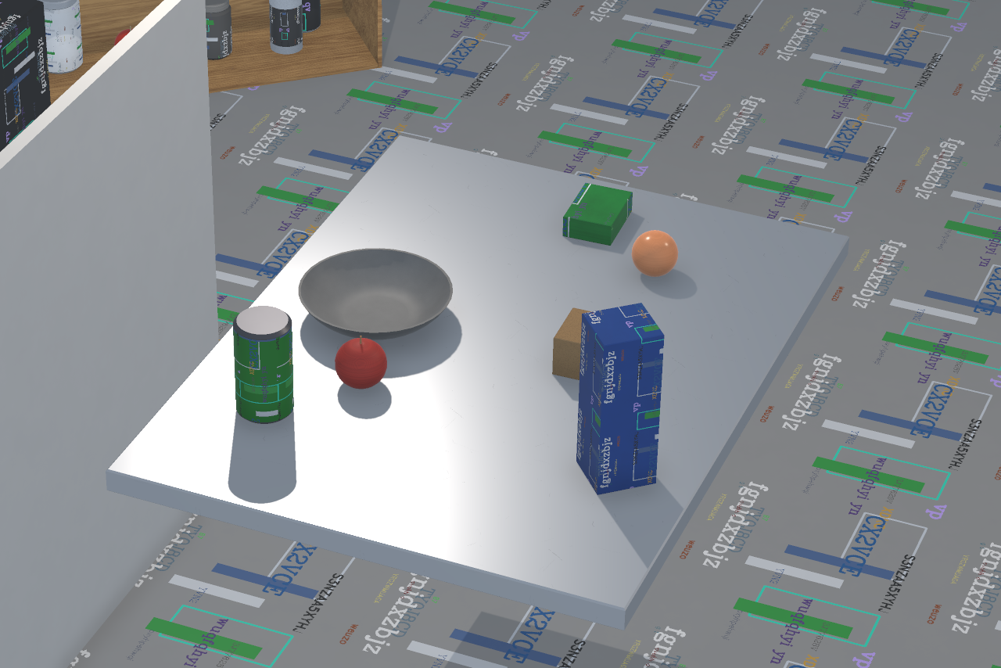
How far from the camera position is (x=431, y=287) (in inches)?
146.26

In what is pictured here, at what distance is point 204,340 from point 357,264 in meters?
0.639

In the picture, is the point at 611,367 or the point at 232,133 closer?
the point at 611,367

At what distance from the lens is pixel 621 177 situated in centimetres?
522.6

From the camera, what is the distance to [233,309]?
487.2 centimetres

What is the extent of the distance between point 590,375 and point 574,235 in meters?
0.515

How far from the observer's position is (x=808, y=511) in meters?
4.462

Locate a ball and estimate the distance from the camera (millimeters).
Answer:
[654,253], 3744 millimeters

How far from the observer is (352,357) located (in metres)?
3.539

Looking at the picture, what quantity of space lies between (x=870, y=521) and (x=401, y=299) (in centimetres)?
102.0

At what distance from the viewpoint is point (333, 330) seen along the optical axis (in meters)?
3.629

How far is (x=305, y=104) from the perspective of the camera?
213.02 inches

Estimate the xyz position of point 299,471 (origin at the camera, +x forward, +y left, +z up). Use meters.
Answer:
(3.439, 0.223, -0.152)

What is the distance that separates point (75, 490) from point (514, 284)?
0.689 meters

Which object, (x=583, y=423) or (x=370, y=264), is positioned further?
(x=370, y=264)

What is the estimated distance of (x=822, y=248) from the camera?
12.604ft

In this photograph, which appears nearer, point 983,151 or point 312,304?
point 312,304

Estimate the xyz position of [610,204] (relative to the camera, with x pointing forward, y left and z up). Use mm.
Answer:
(3862, -137, 161)
